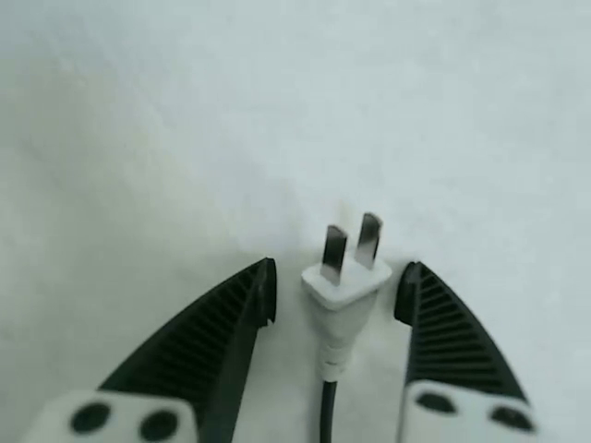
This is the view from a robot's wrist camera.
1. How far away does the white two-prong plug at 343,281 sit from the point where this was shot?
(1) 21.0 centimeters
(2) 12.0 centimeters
2
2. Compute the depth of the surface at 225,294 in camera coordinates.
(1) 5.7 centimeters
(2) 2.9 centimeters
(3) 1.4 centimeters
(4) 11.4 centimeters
4
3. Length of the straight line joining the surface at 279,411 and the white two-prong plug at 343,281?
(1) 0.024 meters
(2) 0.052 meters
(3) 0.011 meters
2
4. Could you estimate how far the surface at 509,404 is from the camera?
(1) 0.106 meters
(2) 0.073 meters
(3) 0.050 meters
2
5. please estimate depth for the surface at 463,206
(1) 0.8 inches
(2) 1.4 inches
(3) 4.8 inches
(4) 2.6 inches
3
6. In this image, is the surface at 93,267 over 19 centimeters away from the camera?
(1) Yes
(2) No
2
